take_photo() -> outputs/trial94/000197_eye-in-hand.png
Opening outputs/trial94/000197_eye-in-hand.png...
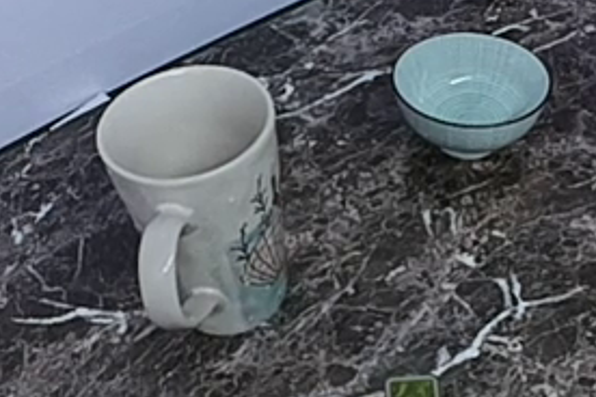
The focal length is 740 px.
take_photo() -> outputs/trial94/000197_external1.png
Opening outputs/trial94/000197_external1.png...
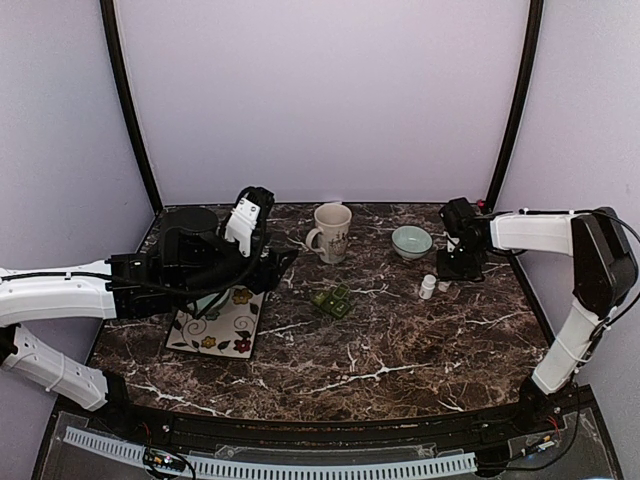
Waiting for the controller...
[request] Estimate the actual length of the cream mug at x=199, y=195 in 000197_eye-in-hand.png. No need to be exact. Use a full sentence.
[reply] Physically, the cream mug at x=199, y=195 in 000197_eye-in-hand.png is about 15 cm in length.
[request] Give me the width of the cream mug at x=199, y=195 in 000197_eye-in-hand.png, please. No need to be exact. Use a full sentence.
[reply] The cream mug at x=199, y=195 in 000197_eye-in-hand.png has a width of 8 cm.
